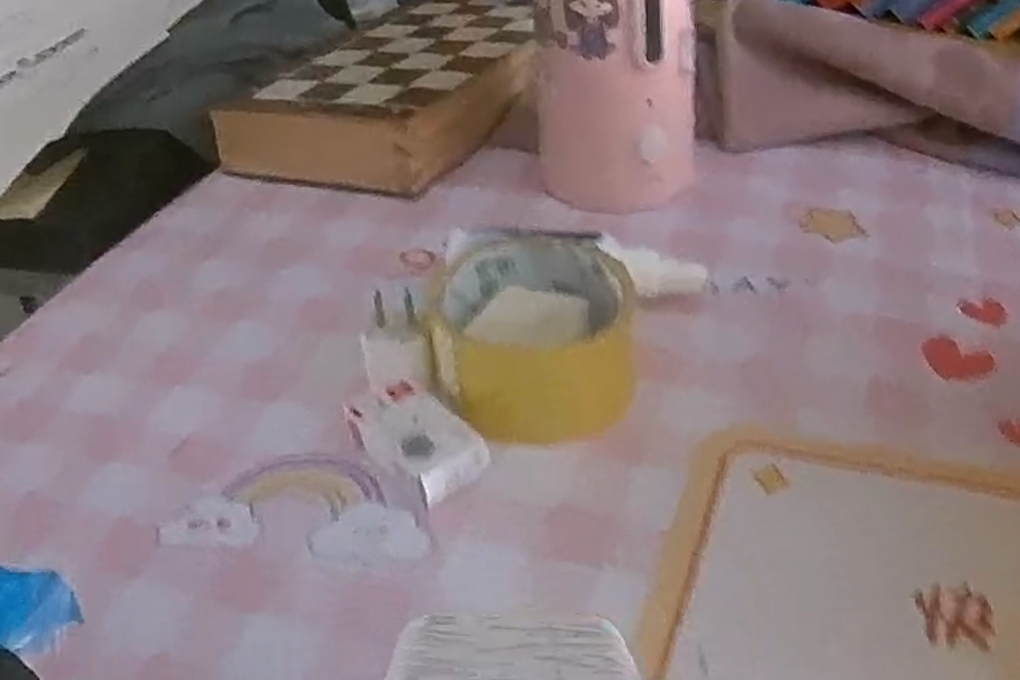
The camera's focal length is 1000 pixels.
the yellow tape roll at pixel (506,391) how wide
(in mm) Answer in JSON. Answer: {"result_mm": 75}
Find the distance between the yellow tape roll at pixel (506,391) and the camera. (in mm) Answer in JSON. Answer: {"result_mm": 372}
